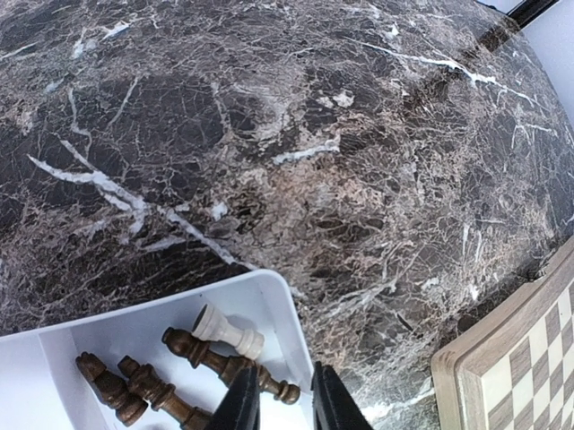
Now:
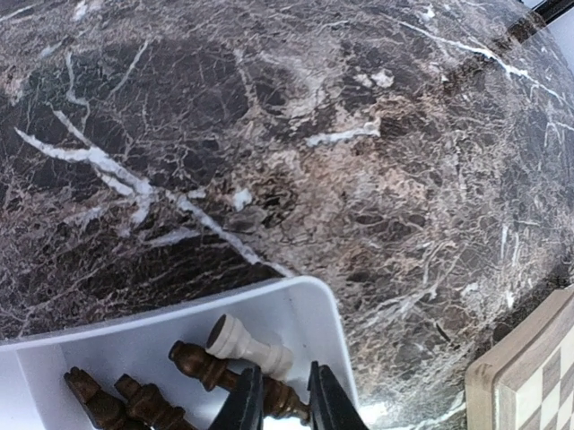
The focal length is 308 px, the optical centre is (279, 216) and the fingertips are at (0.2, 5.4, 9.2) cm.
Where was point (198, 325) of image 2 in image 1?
[185, 312]
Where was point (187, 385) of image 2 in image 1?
[177, 364]
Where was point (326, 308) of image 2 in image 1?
[283, 295]
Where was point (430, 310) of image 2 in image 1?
[390, 302]
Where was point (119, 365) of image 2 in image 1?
[121, 348]
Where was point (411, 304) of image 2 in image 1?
[371, 296]
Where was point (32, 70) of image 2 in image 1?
[39, 104]
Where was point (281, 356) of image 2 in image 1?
[253, 339]
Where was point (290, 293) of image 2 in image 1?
[260, 287]
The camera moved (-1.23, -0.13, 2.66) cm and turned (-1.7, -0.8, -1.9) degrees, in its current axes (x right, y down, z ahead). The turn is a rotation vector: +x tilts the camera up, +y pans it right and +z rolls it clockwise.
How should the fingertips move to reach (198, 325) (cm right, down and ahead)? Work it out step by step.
In image 1: (185, 312)
Lens distortion: small
Corrected for the turn = (185, 312) rotated by (1.7, 0.8, 1.9) degrees = (188, 299)
Disparity in y = 299 - 325 = -26 px
Pixels from centre = 299 - 216 = 83 px
Depth = (focal length × move down - pixels from centre × move ahead) / disparity = (308 × (-0.13) - 83 × 2.66) / (-26) = (-40.04 - 220.78) / (-26) = -260.82 / (-26) = 10.0 cm
Right of the camera ≈ -2.8 cm
Down from the camera ≈ 3.8 cm
From the fingertips = (right, down, depth) - fingertips = (-2.8, 3.8, 10.0) - (0.2, 5.4, 9.2) = (-3.0, -1.6, 0.8) cm
Between the fingers? maybe
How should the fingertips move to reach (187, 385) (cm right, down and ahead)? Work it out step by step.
In image 1: (177, 364)
Lens distortion: too large to triangulate
Depth ≈ 10.2 cm
Right of the camera ≈ -3.5 cm
Down from the camera ≈ 6.5 cm
From the fingertips = (right, down, depth) - fingertips = (-3.5, 6.5, 10.2) - (0.2, 5.4, 9.2) = (-3.7, 1.1, 1.0) cm
Between the fingers? maybe
